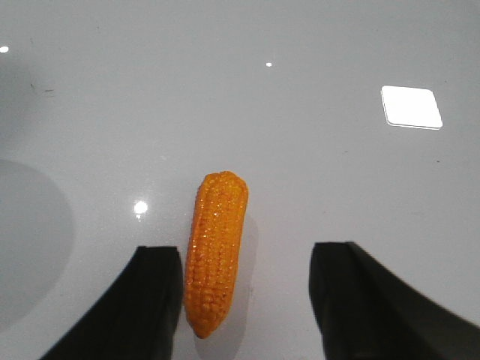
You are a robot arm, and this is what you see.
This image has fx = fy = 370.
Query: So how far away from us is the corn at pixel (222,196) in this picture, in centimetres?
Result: 30.9
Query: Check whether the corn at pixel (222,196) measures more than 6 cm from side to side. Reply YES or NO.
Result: NO
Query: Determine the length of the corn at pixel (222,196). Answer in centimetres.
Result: 13.4
